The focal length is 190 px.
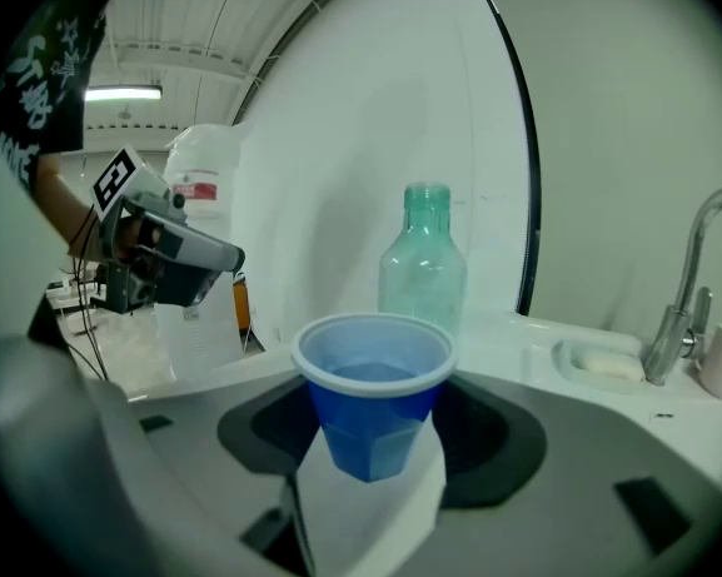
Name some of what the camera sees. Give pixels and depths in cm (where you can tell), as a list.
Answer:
- bottle [421, 275]: 23.7 cm
- cup [373, 383]

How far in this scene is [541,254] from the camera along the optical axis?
27.8cm

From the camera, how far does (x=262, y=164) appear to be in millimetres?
1028

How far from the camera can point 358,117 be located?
43.4 centimetres

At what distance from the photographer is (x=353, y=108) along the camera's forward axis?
1.445 ft

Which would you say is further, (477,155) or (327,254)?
(327,254)

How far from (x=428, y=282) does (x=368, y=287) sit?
0.277 meters

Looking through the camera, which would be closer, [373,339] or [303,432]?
[303,432]

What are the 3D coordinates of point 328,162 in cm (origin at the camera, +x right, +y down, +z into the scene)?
(-11.3, -41.8, 54.9)

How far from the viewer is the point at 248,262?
135.2 cm

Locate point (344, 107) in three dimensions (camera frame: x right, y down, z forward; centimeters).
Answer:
(-6.2, -59.0, 46.4)

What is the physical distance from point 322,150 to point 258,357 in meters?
0.671

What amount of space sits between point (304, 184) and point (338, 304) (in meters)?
0.485

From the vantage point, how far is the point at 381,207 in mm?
432

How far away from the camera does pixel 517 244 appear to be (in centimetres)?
24.7

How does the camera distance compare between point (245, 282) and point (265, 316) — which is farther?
point (245, 282)

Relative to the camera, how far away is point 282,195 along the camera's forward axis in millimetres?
817

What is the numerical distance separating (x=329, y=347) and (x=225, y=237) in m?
0.735
